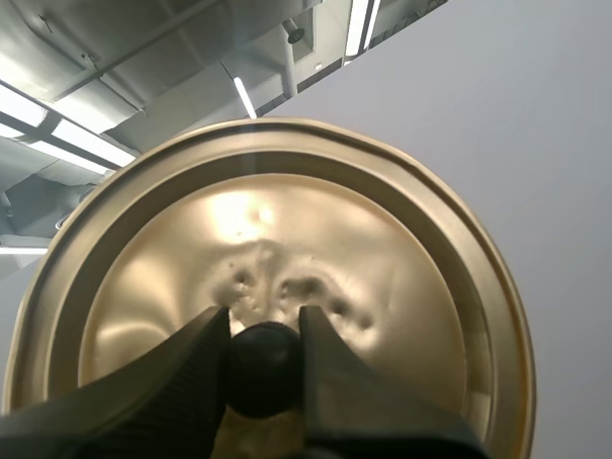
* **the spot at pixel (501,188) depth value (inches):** 14.5
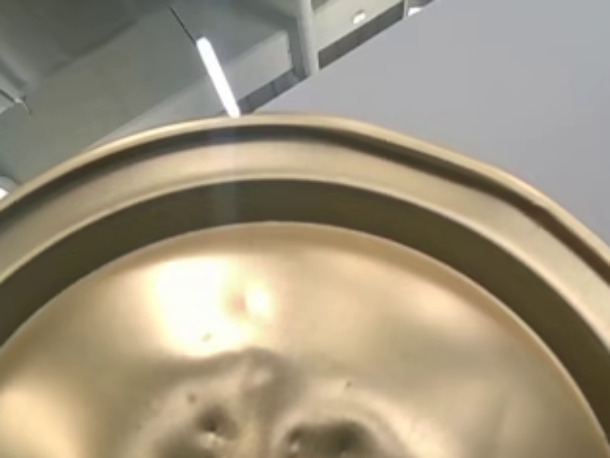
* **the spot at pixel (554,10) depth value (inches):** 16.3
